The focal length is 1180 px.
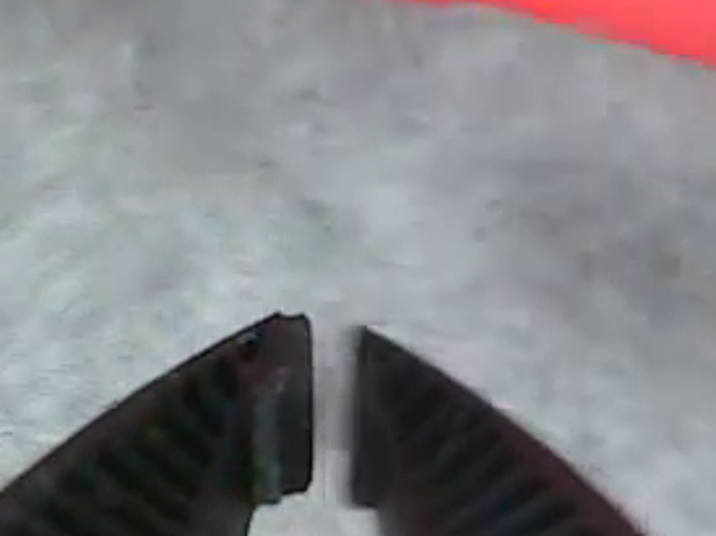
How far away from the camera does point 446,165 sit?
0.184 metres

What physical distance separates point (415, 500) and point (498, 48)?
91 mm

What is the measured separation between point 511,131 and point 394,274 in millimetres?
30

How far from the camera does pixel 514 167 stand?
185 mm

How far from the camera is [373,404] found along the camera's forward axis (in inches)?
4.78

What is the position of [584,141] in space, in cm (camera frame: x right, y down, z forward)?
(3.5, -2.0, 18.4)

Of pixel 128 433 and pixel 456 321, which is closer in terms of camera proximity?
pixel 128 433

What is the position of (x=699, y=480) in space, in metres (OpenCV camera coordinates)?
(0.060, 0.037, 0.212)

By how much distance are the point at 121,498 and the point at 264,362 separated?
0.026m

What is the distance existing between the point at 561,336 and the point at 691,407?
0.027 metres

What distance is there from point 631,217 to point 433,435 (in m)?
0.088

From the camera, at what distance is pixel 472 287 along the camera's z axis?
7.64 inches

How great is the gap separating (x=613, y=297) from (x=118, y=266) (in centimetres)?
8.1

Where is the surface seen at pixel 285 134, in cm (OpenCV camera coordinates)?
(-1.1, -2.1, 18.2)

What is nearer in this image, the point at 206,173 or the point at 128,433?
the point at 128,433

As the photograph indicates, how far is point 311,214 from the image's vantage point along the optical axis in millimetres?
187

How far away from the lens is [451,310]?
7.70 inches

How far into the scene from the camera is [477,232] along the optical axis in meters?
0.190

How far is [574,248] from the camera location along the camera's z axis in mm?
192

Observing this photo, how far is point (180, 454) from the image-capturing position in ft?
0.361
